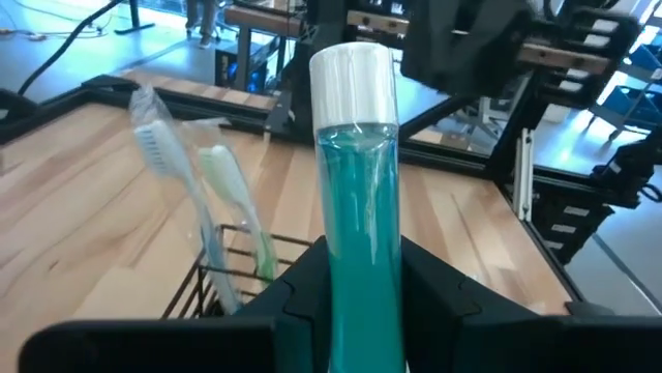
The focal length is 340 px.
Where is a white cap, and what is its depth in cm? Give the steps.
Pixel: (353, 81)
Endpoints: (312, 88), (393, 81)
Span in pixels = sqrt((393 - 312)^2 + (88 - 81)^2) = 81 px
Real span ≈ 2.1 cm
Distance = focal length * real span / span in pixels = 340 * 2.1 / 81 = 8.8 cm
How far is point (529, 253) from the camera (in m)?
0.445
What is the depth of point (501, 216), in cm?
51.3
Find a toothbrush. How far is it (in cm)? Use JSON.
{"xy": [161, 148], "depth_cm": 15.7}
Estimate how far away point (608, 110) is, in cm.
347.1
